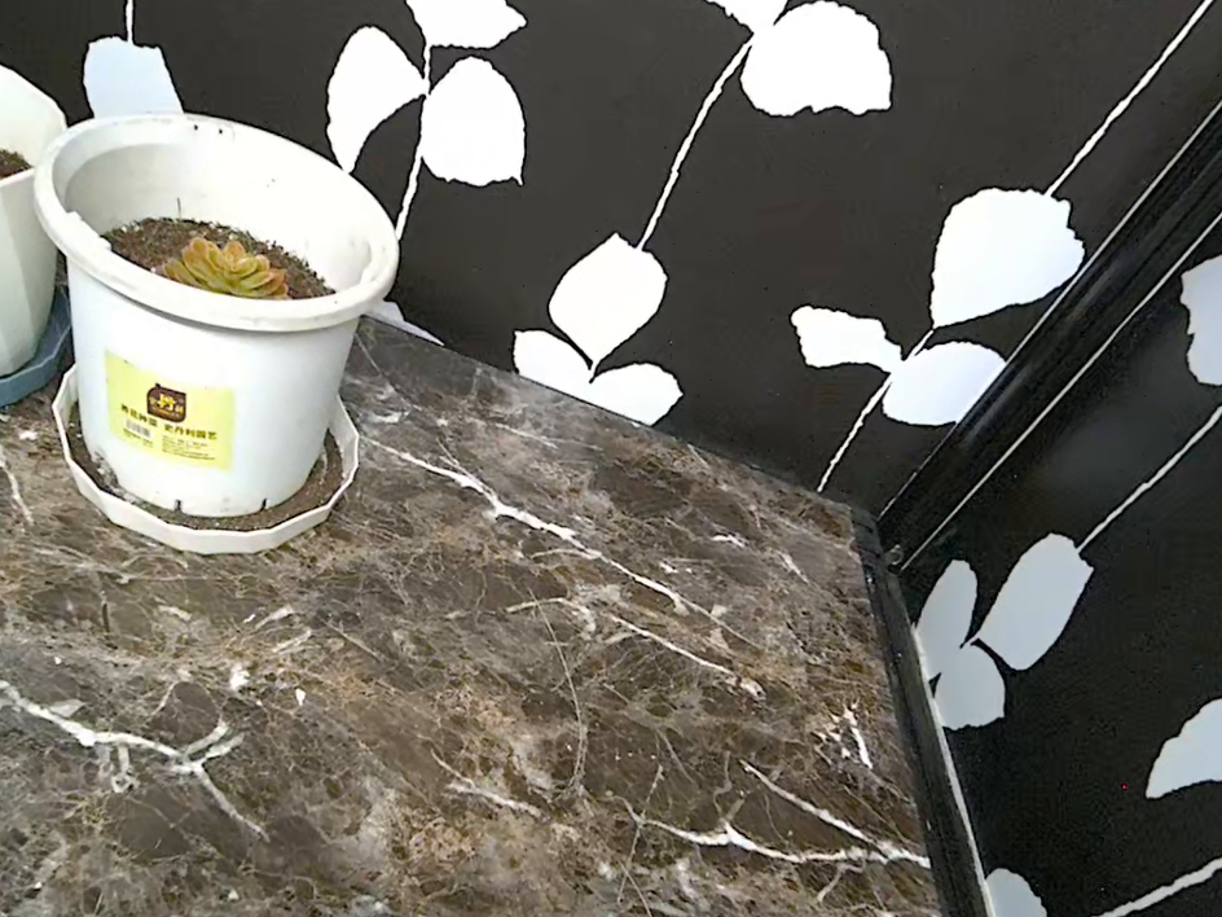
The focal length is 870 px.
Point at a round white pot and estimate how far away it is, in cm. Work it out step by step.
Location: (211, 376)
Edge pixels: (73, 336), (393, 273)
Span in the image = √((393 - 73)² + (336 - 273)²) = 326 px
Real span ≈ 15.4 cm
Distance from the camera = focal length · real span / span in the image = 870 · 15.4 / 326 = 41.1 cm
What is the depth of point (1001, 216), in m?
0.590
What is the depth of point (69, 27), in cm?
59.2
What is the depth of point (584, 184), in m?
0.613
